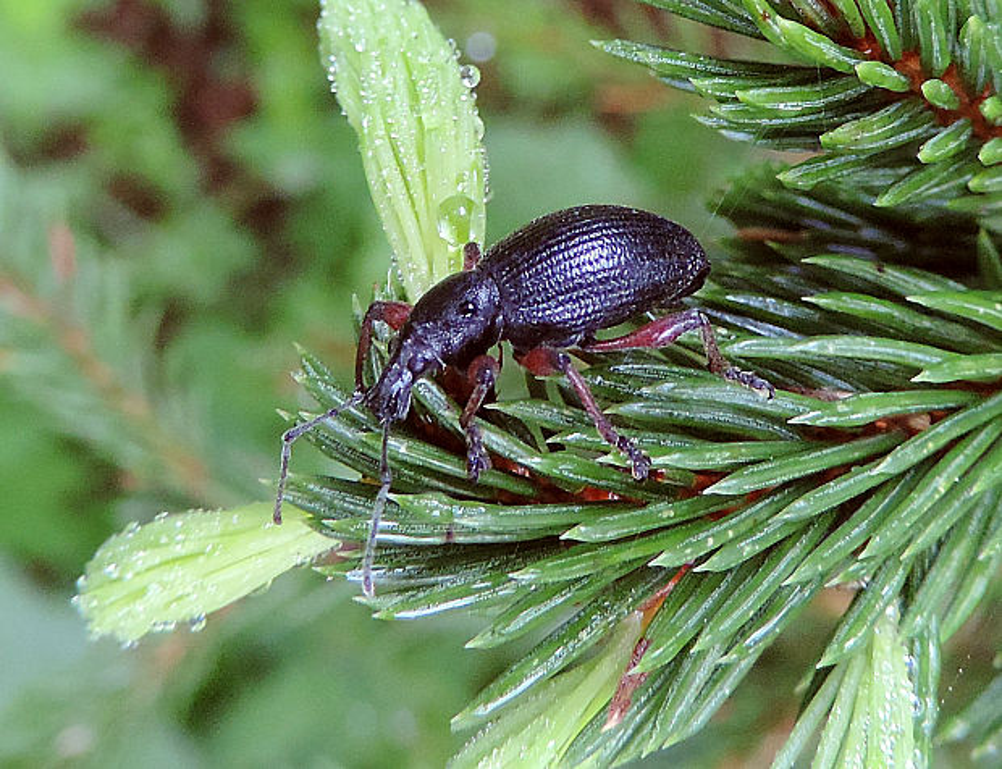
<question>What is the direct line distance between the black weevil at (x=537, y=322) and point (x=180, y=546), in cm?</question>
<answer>1.4 centimetres</answer>
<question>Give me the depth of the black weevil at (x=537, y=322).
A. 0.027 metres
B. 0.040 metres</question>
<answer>B.</answer>
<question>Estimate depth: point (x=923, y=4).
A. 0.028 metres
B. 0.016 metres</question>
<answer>A.</answer>
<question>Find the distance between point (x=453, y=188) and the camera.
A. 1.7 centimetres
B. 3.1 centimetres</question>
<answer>B.</answer>
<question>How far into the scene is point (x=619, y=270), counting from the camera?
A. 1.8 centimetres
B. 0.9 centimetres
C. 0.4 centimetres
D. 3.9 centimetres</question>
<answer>D.</answer>
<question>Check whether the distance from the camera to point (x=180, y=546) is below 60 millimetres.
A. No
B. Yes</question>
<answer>B.</answer>
